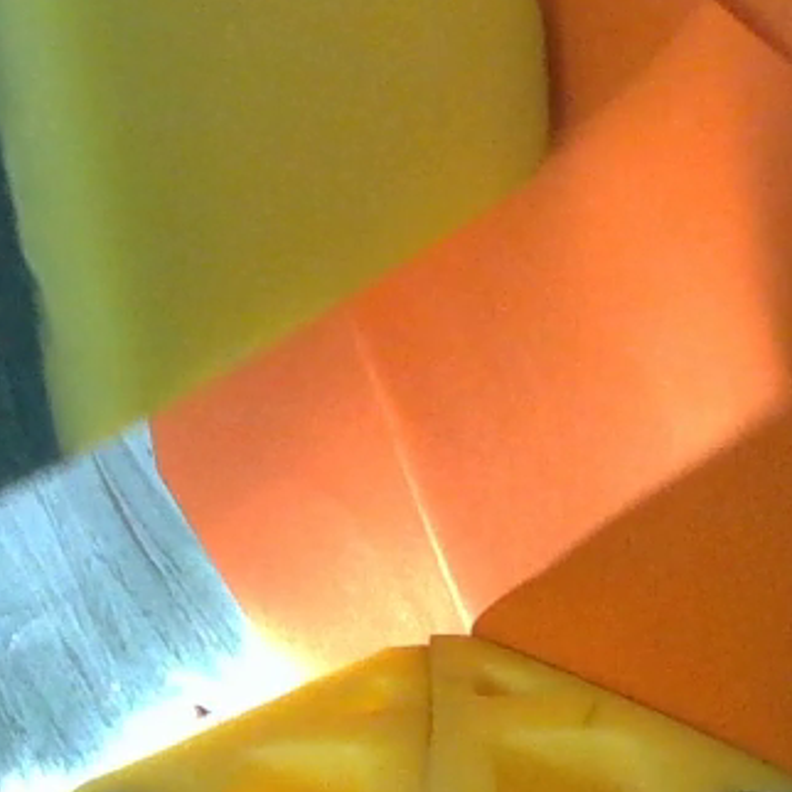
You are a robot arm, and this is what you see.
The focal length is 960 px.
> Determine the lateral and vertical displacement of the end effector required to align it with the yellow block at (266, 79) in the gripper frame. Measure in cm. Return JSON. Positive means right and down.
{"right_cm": -1.0, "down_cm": -6.2}
